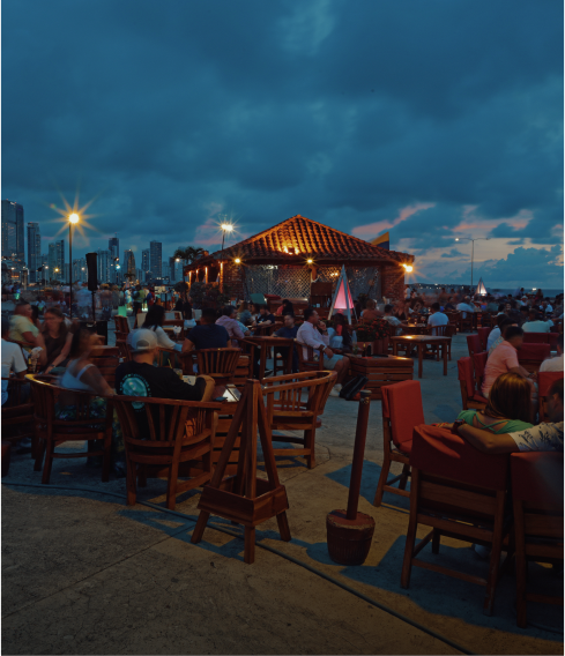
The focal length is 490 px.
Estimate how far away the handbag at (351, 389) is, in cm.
468.4
